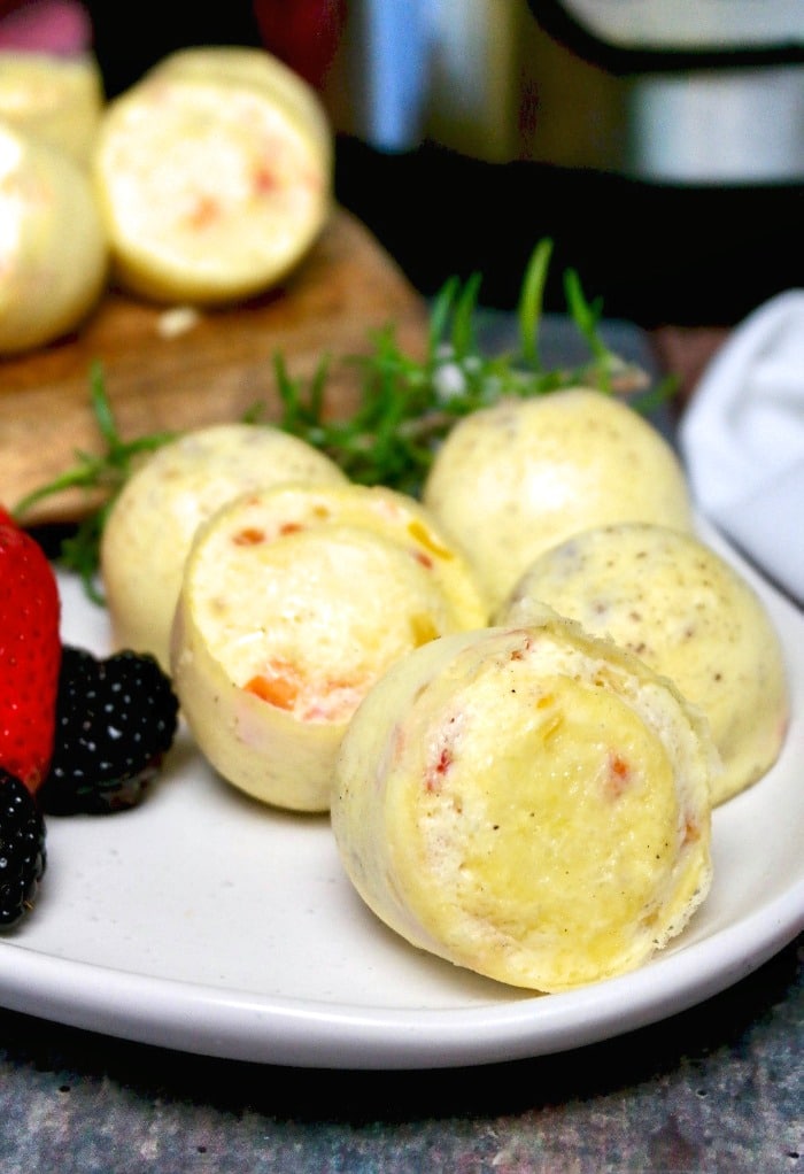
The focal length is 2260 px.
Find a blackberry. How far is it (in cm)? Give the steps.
Location: (108, 732)
Endpoints: (84, 812), (132, 651)
Apparent size = √((132 − 84)² + (812 − 651)²) = 168 px
Actual size ≈ 2.3 cm
Depth = focal length × actual size ÷ apparent size = 2260 × 2.3 ÷ 168 = 30.9 cm
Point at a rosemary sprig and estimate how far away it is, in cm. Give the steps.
Location: (380, 409)
Endpoints: (18, 517), (596, 329)
Apparent size = √((596 − 18)² + (517 − 329)²) = 608 px
Actual size ≈ 10.3 cm
Depth = focal length × actual size ÷ apparent size = 2260 × 10.3 ÷ 608 = 38.3 cm
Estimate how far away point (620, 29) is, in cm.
45.7
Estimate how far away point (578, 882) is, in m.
0.264
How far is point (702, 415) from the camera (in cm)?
43.2
